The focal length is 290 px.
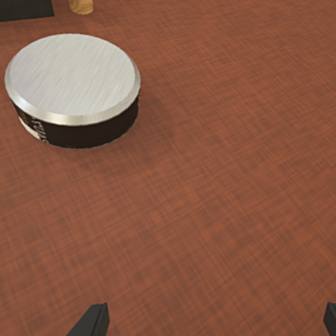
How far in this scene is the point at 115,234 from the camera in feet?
0.602

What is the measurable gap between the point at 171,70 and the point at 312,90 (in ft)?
0.468

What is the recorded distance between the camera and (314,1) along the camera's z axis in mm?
371

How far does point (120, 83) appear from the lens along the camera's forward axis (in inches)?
7.87

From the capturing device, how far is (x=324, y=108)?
266mm

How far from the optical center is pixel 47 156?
0.205 metres

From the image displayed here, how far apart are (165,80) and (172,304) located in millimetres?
178

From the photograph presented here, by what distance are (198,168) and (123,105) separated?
7.0 centimetres

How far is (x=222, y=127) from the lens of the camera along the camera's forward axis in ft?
0.780

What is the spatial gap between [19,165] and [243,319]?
6.66 inches

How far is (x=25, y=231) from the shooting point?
0.179m

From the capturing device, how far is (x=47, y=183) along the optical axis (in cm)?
19.5

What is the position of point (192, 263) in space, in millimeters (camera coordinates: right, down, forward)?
(15, 58, 180)

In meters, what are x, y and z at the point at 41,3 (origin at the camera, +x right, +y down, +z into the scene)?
(-0.110, -0.144, 0.264)

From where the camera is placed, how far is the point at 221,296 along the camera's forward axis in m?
0.171

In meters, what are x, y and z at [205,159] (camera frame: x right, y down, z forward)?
(0.029, -0.007, 0.220)
